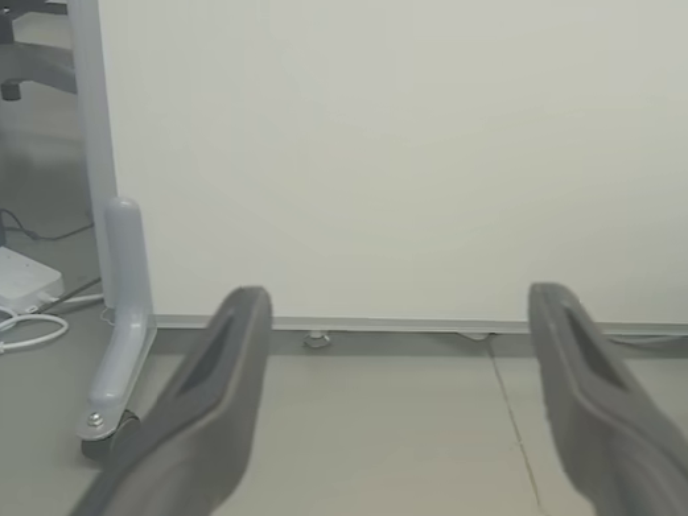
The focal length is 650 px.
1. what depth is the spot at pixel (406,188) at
75.9 cm
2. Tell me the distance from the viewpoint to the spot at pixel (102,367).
75.7 cm
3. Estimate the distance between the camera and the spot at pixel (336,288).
83.6 cm
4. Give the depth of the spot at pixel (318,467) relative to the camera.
73.5 cm
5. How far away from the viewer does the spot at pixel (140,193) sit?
75.0 cm
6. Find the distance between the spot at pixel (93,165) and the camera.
72.4 cm
